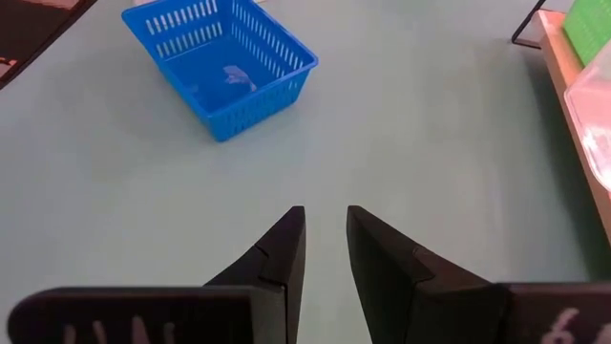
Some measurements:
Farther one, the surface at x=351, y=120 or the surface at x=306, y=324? The surface at x=351, y=120.
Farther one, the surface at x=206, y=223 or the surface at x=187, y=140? The surface at x=187, y=140.
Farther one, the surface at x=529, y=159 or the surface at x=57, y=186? The surface at x=529, y=159.
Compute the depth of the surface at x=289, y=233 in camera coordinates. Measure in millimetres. 83 millimeters.
